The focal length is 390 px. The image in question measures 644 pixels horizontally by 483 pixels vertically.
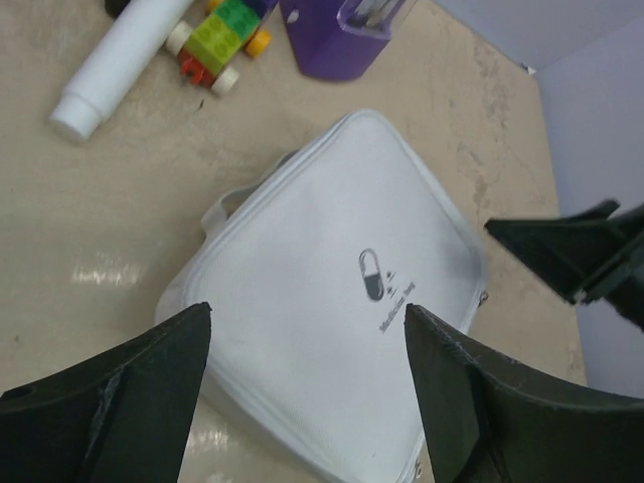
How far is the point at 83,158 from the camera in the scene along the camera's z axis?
279 millimetres

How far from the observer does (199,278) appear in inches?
8.59

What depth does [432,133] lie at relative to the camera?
555 millimetres

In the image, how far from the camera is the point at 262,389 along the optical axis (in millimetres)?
231

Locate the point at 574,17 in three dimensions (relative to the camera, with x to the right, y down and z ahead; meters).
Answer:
(0.460, -0.425, 0.726)

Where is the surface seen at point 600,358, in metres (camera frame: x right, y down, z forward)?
(0.501, 0.210, 0.714)

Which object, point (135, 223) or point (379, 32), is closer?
point (135, 223)

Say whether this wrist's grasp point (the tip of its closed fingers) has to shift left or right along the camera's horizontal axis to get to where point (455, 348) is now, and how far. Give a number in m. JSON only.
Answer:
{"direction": "right", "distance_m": 0.040}

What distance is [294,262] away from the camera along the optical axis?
0.846ft

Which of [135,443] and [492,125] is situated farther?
[492,125]

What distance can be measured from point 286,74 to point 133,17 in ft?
0.525

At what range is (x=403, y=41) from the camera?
0.556 m

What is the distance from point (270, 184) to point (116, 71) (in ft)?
0.462

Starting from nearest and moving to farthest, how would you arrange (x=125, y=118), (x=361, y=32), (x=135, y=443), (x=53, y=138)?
(x=135, y=443)
(x=53, y=138)
(x=125, y=118)
(x=361, y=32)

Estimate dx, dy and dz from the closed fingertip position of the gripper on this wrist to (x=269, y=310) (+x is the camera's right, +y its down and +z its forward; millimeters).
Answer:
(-28, 16, 93)

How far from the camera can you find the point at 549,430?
0.176 ft

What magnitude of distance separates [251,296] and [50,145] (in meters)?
0.180

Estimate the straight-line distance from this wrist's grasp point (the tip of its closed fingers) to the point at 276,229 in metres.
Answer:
0.113

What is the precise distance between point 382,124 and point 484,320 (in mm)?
340

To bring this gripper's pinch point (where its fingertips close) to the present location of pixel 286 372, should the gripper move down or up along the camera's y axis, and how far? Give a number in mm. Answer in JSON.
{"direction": "down", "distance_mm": 54}

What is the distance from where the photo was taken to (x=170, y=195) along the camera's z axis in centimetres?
31.3

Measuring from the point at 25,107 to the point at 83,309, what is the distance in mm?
143

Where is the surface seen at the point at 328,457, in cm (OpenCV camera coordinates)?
(0.0, 13.6, 24.9)

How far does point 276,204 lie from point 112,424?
189mm

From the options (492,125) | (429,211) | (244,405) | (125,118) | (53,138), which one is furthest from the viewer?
(492,125)

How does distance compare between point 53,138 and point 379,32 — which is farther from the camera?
point 379,32

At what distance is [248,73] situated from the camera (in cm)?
38.1
